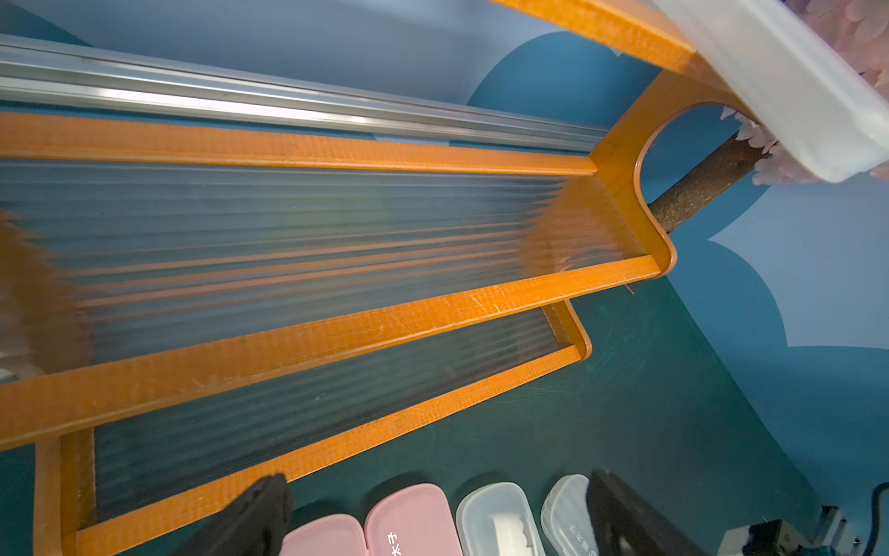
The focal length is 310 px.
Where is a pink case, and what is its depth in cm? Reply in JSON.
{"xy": [409, 526], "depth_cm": 25.8}
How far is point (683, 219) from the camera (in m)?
0.494
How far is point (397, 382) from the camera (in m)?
0.308
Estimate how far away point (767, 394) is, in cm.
53.7
